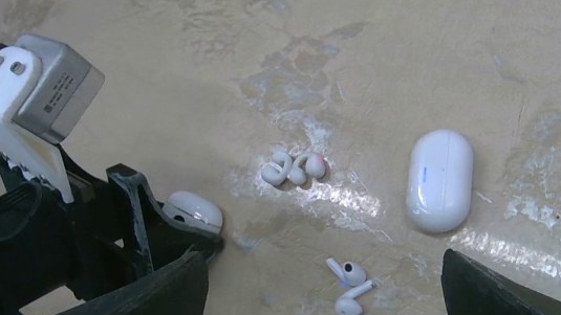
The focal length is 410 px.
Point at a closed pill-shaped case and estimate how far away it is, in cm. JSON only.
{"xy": [440, 180], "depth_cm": 25.5}
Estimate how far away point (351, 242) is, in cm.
29.1
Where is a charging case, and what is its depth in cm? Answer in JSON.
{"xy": [193, 209], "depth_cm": 31.7}
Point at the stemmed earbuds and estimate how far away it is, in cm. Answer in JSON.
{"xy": [348, 309], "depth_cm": 27.0}
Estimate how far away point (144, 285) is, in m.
0.107
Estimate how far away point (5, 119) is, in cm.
17.6
